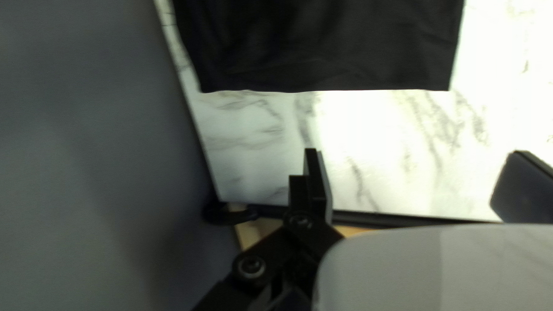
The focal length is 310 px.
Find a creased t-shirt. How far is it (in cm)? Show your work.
Pixel: (268, 45)
Endpoints: (185, 46), (456, 46)
Size in the image = 456 - 185 = 271 px
Real size: about 33.5 cm
Depth = focal length * real size / size in the image = 310 * 33.5 / 271 = 38.3 cm
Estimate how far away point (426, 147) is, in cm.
38.9
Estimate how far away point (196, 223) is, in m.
0.56
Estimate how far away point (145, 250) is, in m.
0.46
